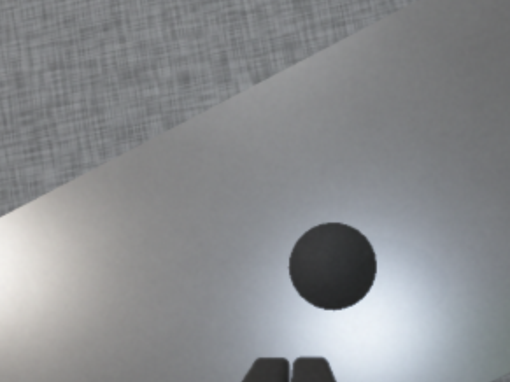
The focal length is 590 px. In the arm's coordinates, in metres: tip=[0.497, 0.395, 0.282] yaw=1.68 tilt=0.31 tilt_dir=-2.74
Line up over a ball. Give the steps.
Ball: at (332, 267)
Spot straight below the gripper: (345, 359)
Offset right in the picture: about -0.005 m
Offset up in the picture: about 0.056 m
Picture right, in the arm's axes = (cos(yaw), sin(yaw)) = (cos(1.68), sin(1.68)) = (-0.109, 0.994)
Picture up, in the arm's axes = (-sin(yaw), cos(yaw)) = (-0.994, -0.109)
Move = offset right * picture right + offset up * picture up = -0.005 * (-0.109, 0.994) + 0.056 * (-0.994, -0.109) = (-0.055, -0.011) m
Target = tip + move = (0.497, 0.395) + (-0.055, -0.011) = (0.442, 0.384) m
Distance to move = sqrt((-0.055)^2 + (-0.011)^2) = 0.056 m
Lined up to begin with (within 0.02 m)? 0.056 >= 0.02, so no
